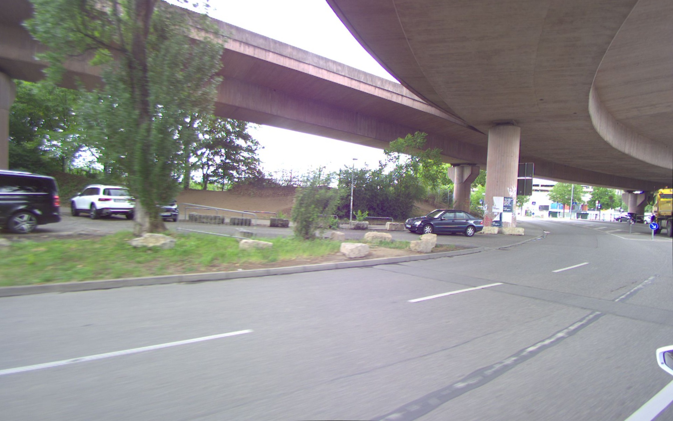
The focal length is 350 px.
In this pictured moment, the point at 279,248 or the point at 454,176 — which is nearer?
the point at 279,248

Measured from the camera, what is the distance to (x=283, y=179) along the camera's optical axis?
1209 inches

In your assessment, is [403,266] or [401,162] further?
[401,162]

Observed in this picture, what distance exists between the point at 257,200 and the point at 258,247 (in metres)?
17.3

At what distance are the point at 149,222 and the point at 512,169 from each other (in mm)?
22052

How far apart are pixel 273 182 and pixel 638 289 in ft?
87.5

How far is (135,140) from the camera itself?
950 centimetres

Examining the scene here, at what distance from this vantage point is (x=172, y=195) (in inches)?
429

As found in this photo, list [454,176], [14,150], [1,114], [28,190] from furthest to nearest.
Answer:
[454,176], [14,150], [1,114], [28,190]

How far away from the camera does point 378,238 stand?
14288mm

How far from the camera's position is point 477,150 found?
4181 centimetres

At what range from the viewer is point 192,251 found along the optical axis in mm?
9480

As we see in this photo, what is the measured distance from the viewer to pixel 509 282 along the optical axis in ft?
25.1

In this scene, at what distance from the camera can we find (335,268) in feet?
30.2

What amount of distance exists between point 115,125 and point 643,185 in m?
68.1

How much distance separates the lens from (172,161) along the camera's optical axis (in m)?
10.5

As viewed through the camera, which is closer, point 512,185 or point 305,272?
point 305,272

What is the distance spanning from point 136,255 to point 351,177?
1731 cm

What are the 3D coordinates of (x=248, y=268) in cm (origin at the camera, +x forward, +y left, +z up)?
(826, 217, -128)

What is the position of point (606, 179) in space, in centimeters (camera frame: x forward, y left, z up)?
(5144, -3983, 487)

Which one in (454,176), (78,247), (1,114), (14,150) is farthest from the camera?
(454,176)

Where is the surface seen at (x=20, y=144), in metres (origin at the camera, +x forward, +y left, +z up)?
(28.75, 26.57, 5.53)

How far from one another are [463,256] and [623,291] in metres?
5.26
